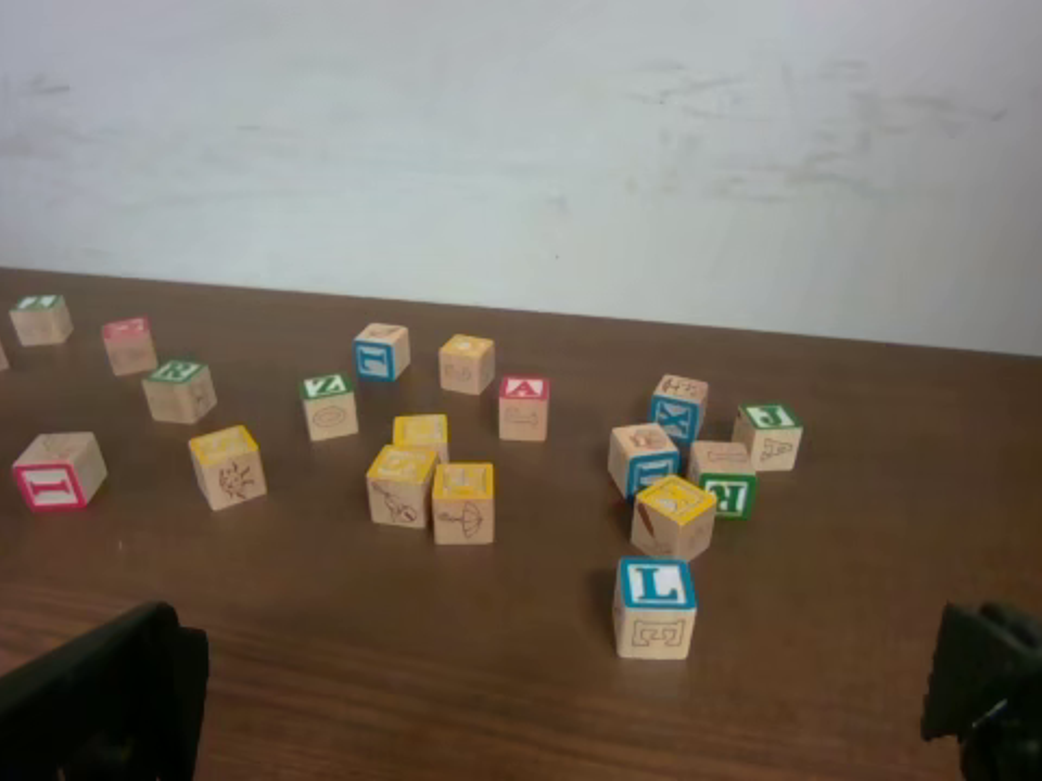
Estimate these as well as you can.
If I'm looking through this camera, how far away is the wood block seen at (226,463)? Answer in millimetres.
377 millimetres

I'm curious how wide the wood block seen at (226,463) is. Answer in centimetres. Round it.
3 centimetres

